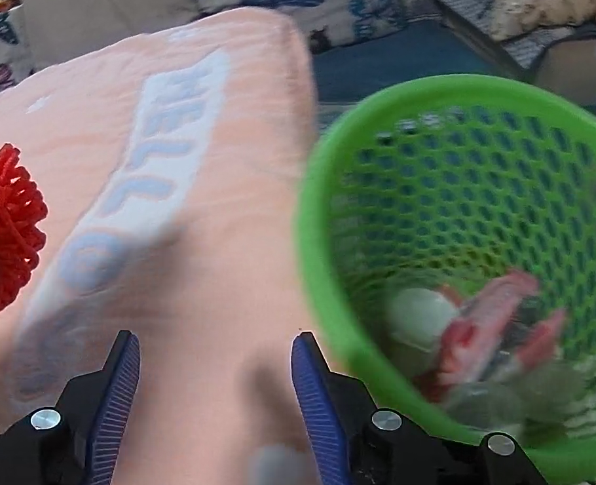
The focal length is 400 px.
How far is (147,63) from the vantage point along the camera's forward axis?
0.427m

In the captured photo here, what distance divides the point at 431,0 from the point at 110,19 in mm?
1008

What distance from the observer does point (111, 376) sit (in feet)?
0.285

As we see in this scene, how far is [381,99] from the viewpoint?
0.262 metres

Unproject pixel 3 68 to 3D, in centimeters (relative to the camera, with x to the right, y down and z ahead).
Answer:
(-94.1, -59.2, 97.9)

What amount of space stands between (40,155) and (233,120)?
0.676ft

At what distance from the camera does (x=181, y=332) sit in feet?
0.614

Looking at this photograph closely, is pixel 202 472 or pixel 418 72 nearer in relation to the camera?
pixel 202 472

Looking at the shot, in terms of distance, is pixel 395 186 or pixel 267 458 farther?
pixel 395 186

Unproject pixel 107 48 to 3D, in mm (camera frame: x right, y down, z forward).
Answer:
(-273, -294, 504)

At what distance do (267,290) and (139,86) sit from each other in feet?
1.014

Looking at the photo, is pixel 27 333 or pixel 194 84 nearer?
pixel 27 333

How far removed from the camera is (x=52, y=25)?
0.955m

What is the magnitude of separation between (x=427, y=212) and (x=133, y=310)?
0.265 meters

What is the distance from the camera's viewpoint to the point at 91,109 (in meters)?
0.372

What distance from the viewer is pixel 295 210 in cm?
22.8

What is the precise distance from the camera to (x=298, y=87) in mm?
338

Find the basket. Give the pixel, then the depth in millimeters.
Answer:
[350,315], 172 millimeters
